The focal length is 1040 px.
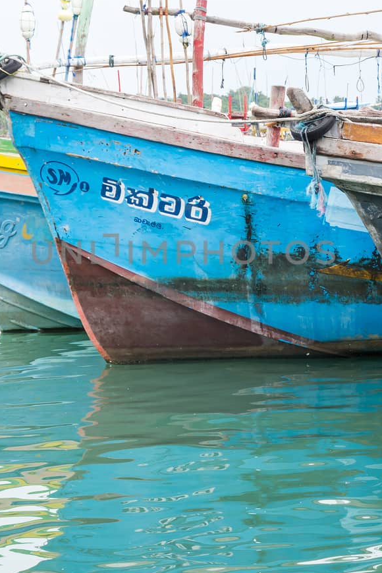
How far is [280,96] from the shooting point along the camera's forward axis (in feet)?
29.0

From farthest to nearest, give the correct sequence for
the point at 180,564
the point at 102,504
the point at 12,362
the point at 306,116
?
the point at 12,362, the point at 306,116, the point at 102,504, the point at 180,564

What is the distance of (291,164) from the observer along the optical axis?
805 cm

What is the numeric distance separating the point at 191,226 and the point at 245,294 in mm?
726

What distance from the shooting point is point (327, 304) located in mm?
8632

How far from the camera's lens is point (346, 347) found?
29.0 feet

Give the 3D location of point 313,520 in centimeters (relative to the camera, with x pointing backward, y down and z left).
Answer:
(-503, 111, -58)

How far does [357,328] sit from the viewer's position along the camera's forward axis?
8.74 meters

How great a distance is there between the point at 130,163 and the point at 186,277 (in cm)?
107

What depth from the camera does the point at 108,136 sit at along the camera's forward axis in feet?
26.8

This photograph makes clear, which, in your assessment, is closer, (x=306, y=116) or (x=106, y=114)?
(x=306, y=116)

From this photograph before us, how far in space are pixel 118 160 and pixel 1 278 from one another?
3553 millimetres

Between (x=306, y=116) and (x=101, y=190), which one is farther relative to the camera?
(x=101, y=190)

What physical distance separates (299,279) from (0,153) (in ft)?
13.4

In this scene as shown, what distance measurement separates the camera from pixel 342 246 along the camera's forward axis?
8428 mm

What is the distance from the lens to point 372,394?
7.63 m

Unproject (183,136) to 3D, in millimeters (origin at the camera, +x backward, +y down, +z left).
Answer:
(-8033, -1163, 58)

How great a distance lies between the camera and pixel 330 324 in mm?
8724

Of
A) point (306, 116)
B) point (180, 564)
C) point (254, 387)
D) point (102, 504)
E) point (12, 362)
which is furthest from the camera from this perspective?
point (12, 362)

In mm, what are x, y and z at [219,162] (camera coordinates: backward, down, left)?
(-8137, -971, -224)

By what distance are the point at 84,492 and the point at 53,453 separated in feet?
2.85

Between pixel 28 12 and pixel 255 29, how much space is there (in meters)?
2.08
